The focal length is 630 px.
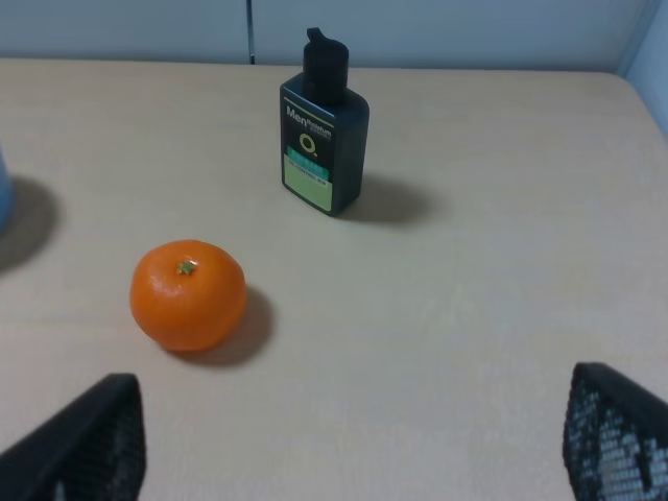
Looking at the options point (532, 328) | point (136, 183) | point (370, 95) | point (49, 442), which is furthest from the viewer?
point (370, 95)

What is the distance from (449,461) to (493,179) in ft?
0.89

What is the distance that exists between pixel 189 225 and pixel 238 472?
205mm

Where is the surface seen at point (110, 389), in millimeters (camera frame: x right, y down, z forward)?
(-36, 22, 102)

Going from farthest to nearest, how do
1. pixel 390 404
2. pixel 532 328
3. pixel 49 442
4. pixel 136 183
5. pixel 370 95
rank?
pixel 370 95
pixel 136 183
pixel 532 328
pixel 390 404
pixel 49 442

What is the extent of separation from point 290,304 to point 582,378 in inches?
14.21

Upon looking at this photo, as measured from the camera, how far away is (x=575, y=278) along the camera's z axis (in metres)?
0.50

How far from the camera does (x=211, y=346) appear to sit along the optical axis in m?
0.43

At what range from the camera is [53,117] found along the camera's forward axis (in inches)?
22.89

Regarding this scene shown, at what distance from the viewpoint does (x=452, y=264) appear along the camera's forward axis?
19.55 inches

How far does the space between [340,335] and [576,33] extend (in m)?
0.43

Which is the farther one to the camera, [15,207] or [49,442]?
[15,207]

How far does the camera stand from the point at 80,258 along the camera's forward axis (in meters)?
0.48

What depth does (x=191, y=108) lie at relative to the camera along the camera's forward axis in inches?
23.79

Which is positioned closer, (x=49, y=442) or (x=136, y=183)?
(x=49, y=442)

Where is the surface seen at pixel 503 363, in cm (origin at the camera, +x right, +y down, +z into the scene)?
(11.5, 7.8, 44.0)

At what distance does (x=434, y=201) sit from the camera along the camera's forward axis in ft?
1.78

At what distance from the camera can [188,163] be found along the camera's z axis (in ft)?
1.82

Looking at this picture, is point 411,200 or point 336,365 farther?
point 411,200

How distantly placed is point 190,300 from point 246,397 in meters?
0.07

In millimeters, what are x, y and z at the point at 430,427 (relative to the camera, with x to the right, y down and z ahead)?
(60, 112, 405)

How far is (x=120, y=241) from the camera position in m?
0.49

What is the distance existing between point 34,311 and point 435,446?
0.28 m
